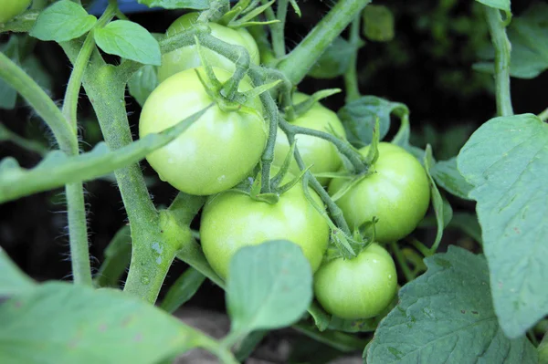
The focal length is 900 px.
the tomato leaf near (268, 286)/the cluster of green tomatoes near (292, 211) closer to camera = The tomato leaf.
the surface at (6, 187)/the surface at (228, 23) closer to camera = The surface at (6, 187).
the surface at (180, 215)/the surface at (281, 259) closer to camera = The surface at (281, 259).
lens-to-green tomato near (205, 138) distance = 43.7 centimetres.
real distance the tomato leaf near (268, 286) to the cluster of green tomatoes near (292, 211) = 11.4 centimetres.
